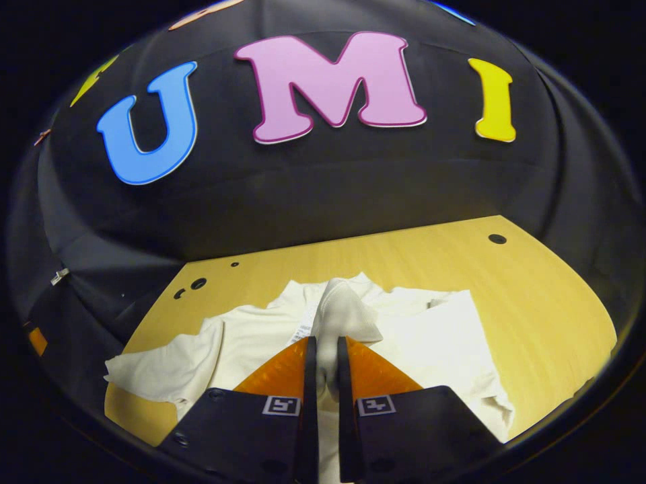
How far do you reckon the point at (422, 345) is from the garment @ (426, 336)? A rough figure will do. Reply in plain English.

distance from the point at (422, 345) to the garment @ (426, 336) is roughly 2 cm

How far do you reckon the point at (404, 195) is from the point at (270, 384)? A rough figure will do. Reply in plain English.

distance from the point at (404, 195) to the point at (270, 384) is roughly 54 cm

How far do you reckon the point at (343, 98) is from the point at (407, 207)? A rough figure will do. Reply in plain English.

distance from the point at (343, 98) to the point at (407, 207) is roughly 35 cm

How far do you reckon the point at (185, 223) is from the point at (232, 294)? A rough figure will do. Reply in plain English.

distance from the point at (185, 223) to the point at (232, 294) is roughly 25 cm

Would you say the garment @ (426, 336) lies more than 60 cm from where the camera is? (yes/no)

No.

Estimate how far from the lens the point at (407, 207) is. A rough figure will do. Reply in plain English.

The camera is separated from the point at (407, 207) by 55 cm.

